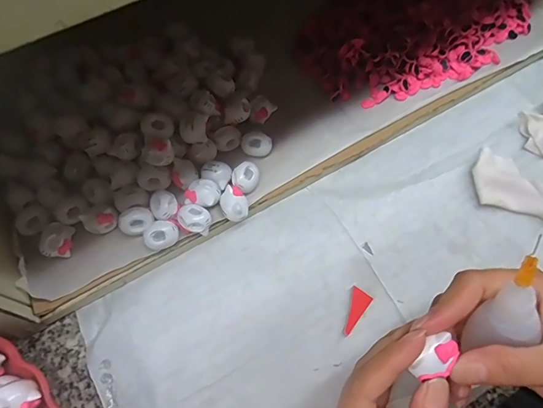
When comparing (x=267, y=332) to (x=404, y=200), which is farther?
(x=404, y=200)

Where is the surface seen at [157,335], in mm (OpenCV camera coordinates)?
(-84, 96, 292)

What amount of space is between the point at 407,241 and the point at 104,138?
259 mm

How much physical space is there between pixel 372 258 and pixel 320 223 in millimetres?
50

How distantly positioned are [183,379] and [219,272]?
0.262 ft

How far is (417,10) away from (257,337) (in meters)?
0.335

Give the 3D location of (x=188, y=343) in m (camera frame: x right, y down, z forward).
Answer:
(-0.060, 0.101, 0.289)

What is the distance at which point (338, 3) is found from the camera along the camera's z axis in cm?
42.9

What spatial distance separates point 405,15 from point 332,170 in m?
0.175

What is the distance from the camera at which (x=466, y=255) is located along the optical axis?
1.031ft

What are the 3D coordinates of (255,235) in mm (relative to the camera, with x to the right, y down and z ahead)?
(-13, 25, 326)

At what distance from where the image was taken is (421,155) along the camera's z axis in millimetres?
360

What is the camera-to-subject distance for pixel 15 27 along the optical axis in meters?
0.127

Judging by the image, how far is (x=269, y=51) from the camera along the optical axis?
1.313ft

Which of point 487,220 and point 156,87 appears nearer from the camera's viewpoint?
point 487,220

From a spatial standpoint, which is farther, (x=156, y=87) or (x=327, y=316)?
(x=156, y=87)

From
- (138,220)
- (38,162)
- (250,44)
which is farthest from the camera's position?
(250,44)

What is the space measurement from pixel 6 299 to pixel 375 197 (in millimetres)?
281

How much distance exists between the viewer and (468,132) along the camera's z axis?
372 millimetres

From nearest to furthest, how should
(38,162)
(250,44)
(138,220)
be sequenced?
(138,220), (38,162), (250,44)

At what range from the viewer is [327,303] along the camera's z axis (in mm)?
298

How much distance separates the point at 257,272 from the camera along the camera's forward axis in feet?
1.019

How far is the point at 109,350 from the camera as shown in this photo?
289mm
